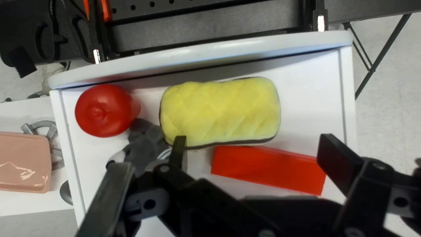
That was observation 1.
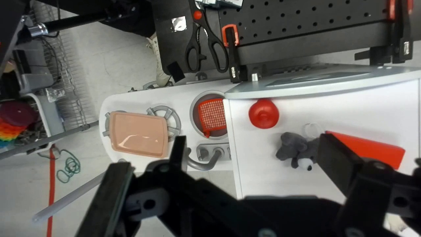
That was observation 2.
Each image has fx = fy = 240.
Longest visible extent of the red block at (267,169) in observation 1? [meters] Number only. 0.091
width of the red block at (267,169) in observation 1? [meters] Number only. 0.031
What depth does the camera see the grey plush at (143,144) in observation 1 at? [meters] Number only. 0.166
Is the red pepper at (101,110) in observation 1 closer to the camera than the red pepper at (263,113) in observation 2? Yes.
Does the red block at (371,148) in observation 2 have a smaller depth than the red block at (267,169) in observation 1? No.
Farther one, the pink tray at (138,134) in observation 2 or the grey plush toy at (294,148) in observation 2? pink tray
